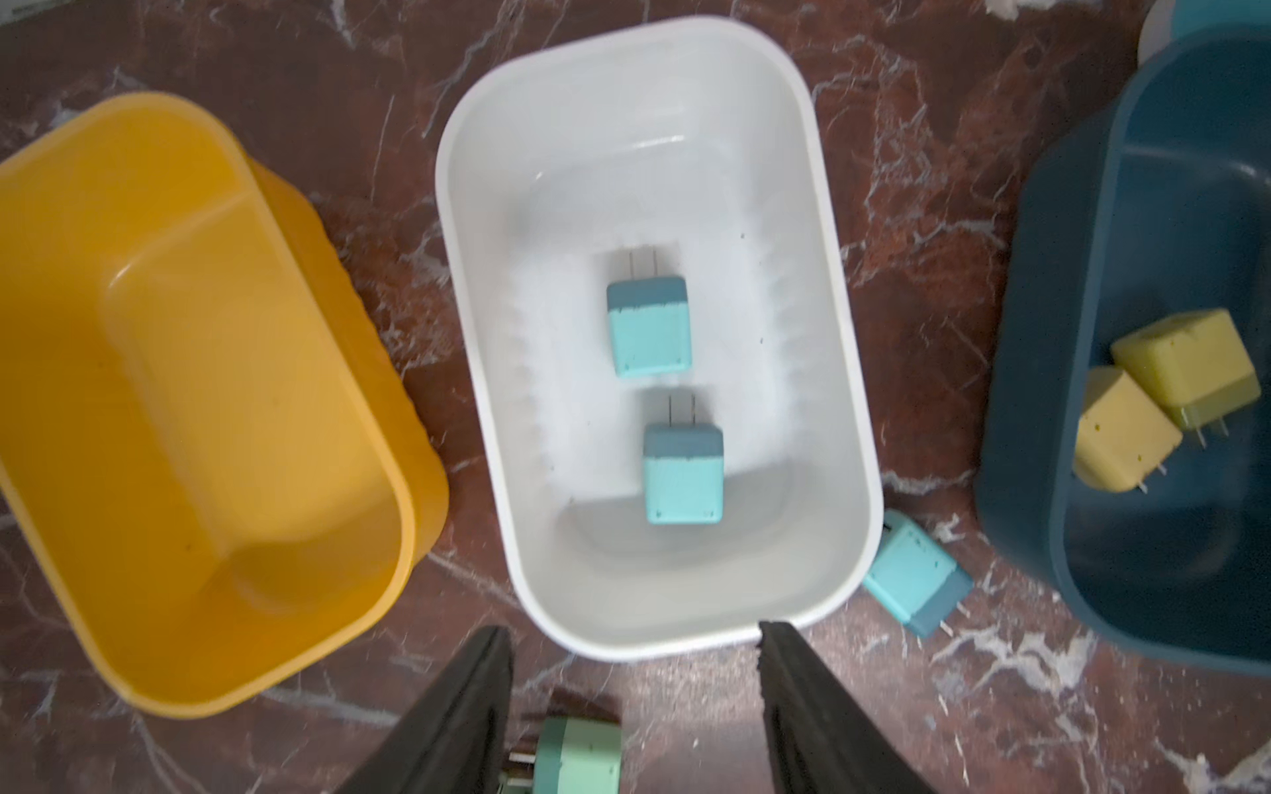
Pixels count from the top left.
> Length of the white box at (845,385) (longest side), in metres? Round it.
approximately 0.25 metres
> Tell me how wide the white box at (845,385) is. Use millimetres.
approximately 162 millimetres
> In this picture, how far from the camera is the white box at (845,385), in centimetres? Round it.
approximately 19 centimetres
